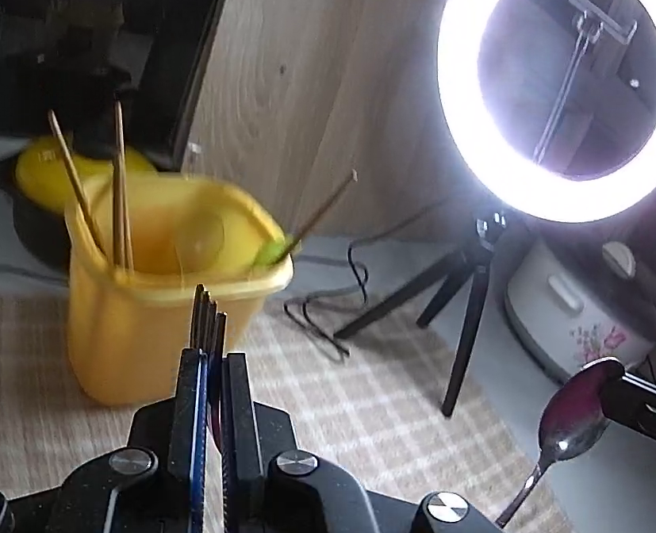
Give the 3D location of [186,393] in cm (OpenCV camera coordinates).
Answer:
(-3.0, 2.8, 10.1)

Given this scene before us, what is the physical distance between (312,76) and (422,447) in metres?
0.417

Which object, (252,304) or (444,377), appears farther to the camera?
(444,377)

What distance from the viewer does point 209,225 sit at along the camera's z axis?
37.4 centimetres

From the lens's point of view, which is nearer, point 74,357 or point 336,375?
point 74,357

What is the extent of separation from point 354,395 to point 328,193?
0.291m

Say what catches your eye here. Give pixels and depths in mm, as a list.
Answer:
- yellow bin (170, 320): 280 mm
- spoon (570, 423): 192 mm

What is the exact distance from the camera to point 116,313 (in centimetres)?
26.2

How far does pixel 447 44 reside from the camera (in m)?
0.354

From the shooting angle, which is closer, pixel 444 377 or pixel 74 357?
pixel 74 357

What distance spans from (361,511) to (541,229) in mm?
683

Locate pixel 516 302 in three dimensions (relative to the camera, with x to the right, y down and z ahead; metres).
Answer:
(0.284, 0.054, 0.689)

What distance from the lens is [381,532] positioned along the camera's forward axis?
7.3cm

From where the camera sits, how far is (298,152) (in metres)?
0.585

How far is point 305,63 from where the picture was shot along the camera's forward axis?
1.717ft

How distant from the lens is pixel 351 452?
0.403 meters

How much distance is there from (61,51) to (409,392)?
21.57 inches

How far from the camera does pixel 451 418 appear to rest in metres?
0.494
